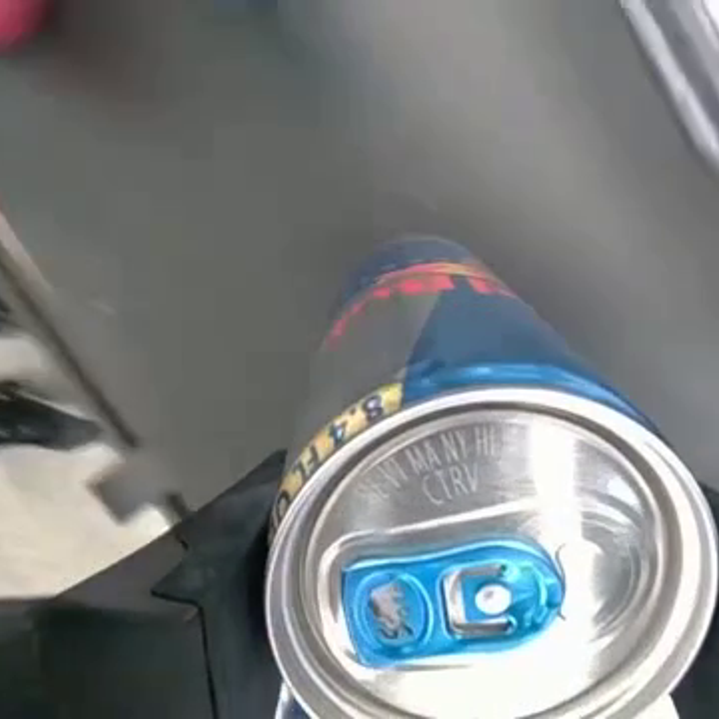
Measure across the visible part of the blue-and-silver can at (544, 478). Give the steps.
True span: about 4.7 cm
Opposite edges: (284, 478), (692, 478)
Span in pixels = 692 - 284 = 408 px
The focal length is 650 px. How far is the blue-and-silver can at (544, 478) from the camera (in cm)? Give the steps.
Depth = focal length * true span / span in pixels = 650 * 4.7 / 408 = 7.5 cm
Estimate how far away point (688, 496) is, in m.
0.075
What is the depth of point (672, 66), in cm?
23.8
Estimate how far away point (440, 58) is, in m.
0.247
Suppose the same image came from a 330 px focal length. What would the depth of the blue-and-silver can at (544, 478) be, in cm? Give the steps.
Depth = focal length * true span / span in pixels = 330 * 4.7 / 408 = 3.8 cm
